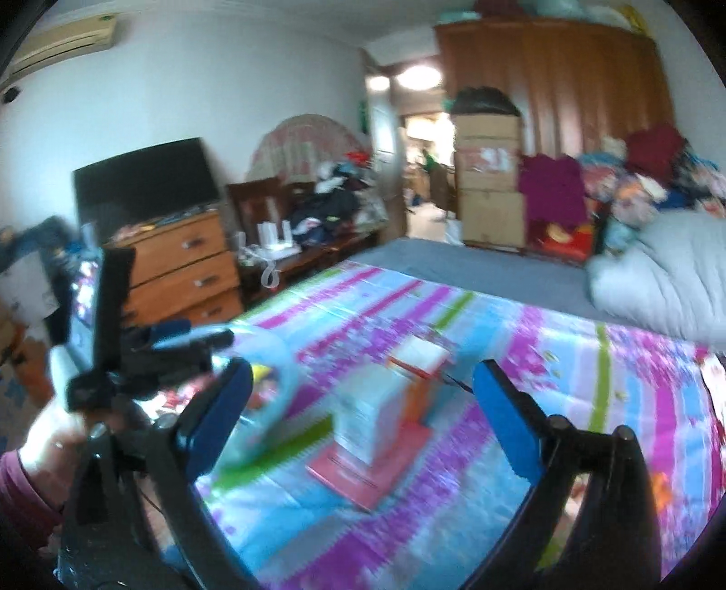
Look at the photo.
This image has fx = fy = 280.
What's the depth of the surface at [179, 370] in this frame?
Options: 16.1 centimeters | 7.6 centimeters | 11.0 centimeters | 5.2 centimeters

16.1 centimeters

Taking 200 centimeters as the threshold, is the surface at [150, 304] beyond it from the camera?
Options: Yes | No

No

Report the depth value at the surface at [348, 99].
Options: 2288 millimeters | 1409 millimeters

2288 millimeters

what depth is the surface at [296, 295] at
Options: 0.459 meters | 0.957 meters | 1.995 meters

0.957 meters

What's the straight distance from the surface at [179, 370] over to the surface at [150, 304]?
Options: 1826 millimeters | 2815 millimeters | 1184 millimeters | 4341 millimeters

1184 millimeters

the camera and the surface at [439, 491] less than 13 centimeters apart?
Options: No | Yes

No

